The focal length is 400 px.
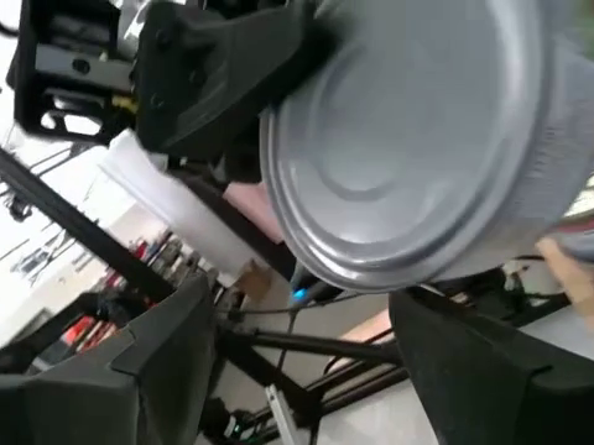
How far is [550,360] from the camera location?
2.57 inches

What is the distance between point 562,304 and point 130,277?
0.556 m

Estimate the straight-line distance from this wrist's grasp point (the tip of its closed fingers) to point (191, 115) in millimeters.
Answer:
73

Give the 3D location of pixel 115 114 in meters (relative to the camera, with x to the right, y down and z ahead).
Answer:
(-0.070, -0.042, 0.149)

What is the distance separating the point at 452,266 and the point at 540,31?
4.1cm

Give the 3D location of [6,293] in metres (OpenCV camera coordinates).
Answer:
(-2.270, 0.557, 2.955)

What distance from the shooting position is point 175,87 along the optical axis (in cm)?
13.4

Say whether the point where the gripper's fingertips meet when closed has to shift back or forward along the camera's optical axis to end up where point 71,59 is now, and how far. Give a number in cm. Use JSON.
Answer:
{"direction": "forward", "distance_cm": 2.5}

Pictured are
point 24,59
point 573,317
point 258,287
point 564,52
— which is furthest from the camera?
point 258,287

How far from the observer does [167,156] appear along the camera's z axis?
14.2cm

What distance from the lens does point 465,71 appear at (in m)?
0.073

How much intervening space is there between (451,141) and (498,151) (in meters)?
0.011

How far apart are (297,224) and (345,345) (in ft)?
1.662

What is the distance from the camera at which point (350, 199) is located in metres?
0.102

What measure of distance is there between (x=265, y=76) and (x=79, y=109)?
0.082 metres

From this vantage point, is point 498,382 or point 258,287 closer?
point 498,382

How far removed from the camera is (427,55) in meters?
0.080

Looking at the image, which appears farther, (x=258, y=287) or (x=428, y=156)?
(x=258, y=287)

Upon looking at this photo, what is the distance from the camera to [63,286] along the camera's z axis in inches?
126.76

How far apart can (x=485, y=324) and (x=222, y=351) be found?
0.581 meters

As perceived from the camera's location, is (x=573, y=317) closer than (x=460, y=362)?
No

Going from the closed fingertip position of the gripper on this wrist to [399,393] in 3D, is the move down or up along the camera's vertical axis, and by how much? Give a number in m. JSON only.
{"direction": "down", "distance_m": 0.225}

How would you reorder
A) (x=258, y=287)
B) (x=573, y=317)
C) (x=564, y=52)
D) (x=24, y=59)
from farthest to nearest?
1. (x=258, y=287)
2. (x=573, y=317)
3. (x=24, y=59)
4. (x=564, y=52)

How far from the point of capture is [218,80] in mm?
126

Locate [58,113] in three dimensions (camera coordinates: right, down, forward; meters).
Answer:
(-0.089, -0.041, 0.143)

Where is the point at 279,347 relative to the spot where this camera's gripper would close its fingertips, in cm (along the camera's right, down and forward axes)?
(-3.2, 16.8, 48.4)

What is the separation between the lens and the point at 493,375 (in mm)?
72
